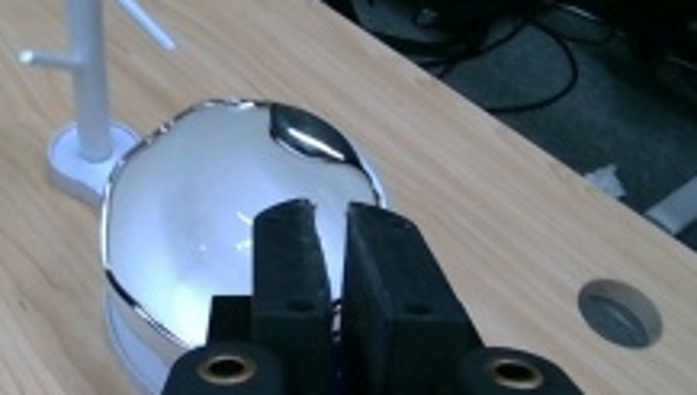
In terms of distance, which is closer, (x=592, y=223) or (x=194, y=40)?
(x=592, y=223)

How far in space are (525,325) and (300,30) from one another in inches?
11.87

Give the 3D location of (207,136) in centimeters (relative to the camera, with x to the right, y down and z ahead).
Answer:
(-6.9, -2.9, 33.6)

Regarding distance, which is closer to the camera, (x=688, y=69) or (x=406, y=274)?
(x=406, y=274)

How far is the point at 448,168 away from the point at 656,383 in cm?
18.3

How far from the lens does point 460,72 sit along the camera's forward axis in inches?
67.15

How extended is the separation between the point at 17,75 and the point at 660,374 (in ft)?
1.489

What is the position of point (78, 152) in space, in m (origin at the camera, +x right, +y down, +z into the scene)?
(-0.166, -0.028, 0.416)

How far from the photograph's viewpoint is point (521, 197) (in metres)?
0.480

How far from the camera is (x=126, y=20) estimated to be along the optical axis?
546mm

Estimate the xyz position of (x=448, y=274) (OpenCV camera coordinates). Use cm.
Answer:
(5.8, 4.6, 42.1)

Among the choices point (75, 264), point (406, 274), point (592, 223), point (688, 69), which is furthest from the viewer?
point (688, 69)

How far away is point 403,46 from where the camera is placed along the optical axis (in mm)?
1684

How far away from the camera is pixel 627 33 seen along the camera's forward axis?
1.720 meters

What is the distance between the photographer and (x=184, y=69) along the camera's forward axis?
0.516 meters

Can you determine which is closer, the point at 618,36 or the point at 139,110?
the point at 139,110

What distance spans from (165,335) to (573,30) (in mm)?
1818

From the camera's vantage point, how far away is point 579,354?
39.8cm

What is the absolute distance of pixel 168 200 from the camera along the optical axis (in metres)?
0.332

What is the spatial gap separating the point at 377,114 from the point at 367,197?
0.718 feet

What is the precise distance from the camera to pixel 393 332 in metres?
0.078

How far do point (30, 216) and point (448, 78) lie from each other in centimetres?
137.7

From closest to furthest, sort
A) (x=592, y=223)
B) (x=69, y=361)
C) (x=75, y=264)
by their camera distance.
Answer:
(x=69, y=361), (x=75, y=264), (x=592, y=223)
